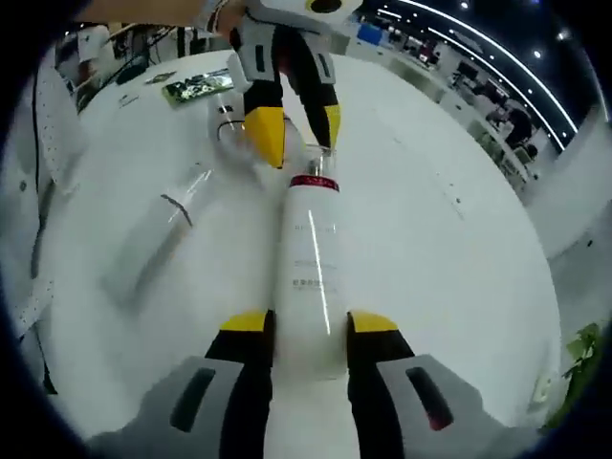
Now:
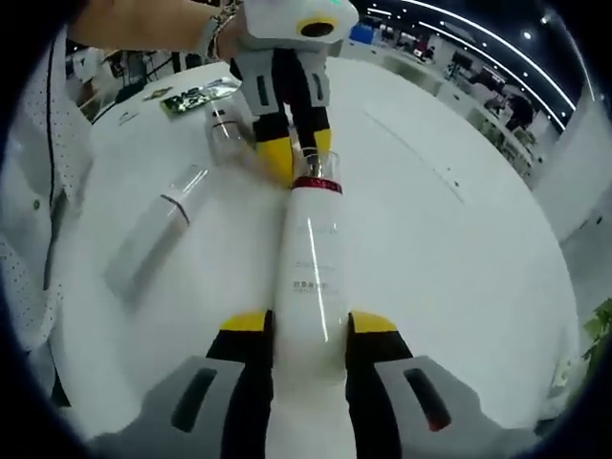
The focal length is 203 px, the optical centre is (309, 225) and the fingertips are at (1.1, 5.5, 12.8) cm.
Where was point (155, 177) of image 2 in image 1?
[156, 173]
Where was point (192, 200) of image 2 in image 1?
[196, 202]
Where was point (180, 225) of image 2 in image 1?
[182, 228]
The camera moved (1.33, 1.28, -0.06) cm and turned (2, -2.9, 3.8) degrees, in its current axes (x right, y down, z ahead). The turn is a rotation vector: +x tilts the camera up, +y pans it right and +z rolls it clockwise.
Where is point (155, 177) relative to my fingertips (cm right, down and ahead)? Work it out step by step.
Match in image 1: (156, 173)
Lens distortion: too large to triangulate
Depth by eye ≈ 17.2 cm
Right of the camera ≈ -17.1 cm
Down from the camera ≈ -5.3 cm
From the fingertips = (right, down, depth) − fingertips = (-17.1, -5.3, 17.2) − (1.1, 5.5, 12.8) = (-18.2, -10.8, 4.4) cm
Is that point where the fingertips would close? no
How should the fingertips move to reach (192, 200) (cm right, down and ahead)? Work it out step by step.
Match in image 1: (196, 202)
Lens distortion: large, but it mostly cancels out here
With the camera's turn undone = (196, 202) rotated by (-2, 2.9, -3.8) degrees = (208, 217)
Disparity in y = 217 − 200 = 17 px
Pixels from centre = 217 − 225 = -8 px
Depth = (focal length × move down − pixels from centre × move ahead) / disparity = (203 × 1.28 − (-8) × (-0.06)) / 17 = (259.84 − 0.48) / 17 = 259.36 / 17 = 15.3 cm
Right of the camera ≈ -10.1 cm
Down from the camera ≈ -2.2 cm
From the fingertips = (right, down, depth) − fingertips = (-10.1, -2.2, 15.3) − (1.1, 5.5, 12.8) = (-11.2, -7.7, 2.5) cm
Is that point where the fingertips would close? no
